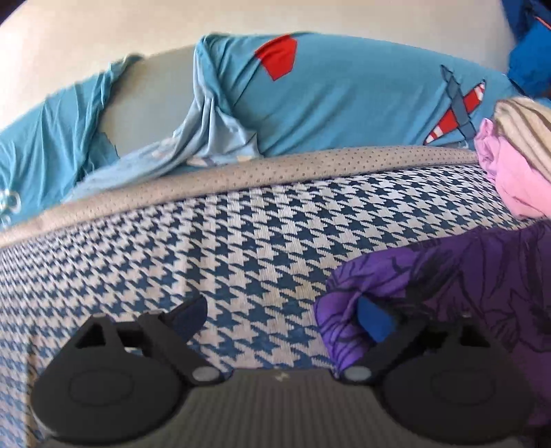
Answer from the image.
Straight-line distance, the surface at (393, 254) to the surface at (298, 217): 0.12 m.
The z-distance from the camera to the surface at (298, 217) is 0.24 m.
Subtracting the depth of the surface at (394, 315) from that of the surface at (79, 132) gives 0.12 m.
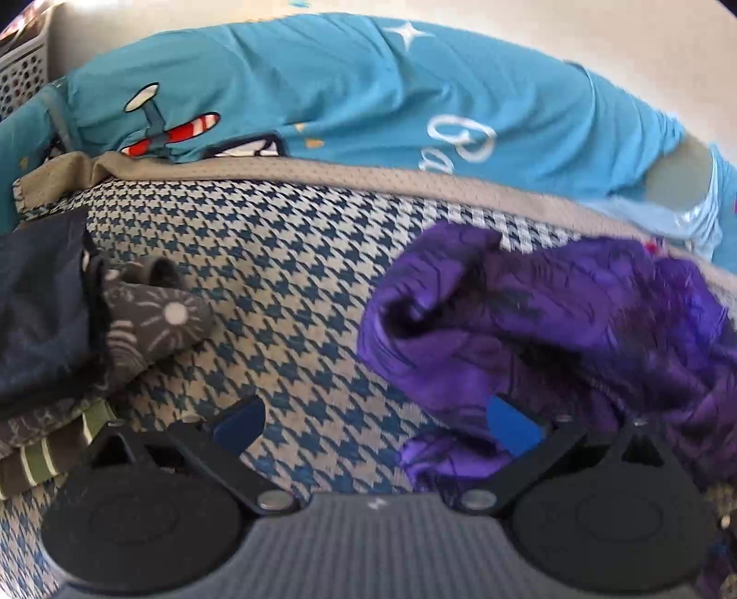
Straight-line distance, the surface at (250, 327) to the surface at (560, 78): 0.39 m.
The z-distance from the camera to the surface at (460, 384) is 0.17 m.
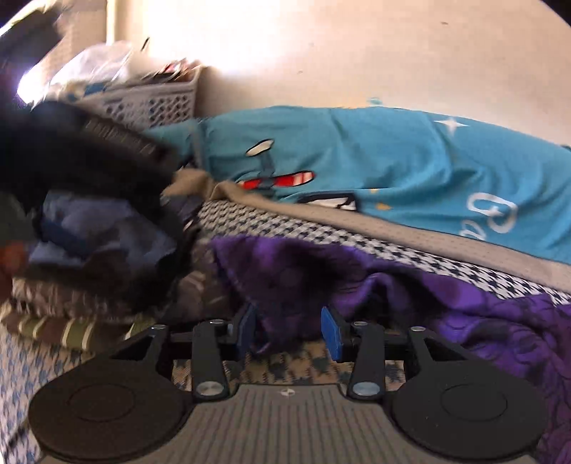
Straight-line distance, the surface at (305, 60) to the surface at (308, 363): 0.53 m.
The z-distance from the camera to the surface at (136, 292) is 0.17 m.
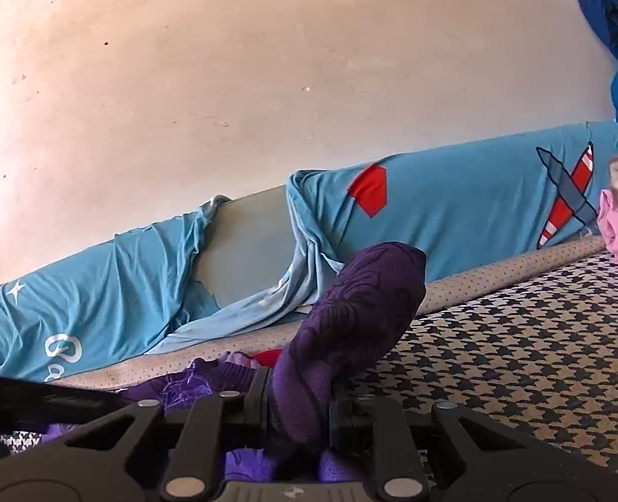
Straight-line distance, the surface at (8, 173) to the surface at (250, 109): 0.42 m.
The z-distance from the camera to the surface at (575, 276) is 0.36 m.
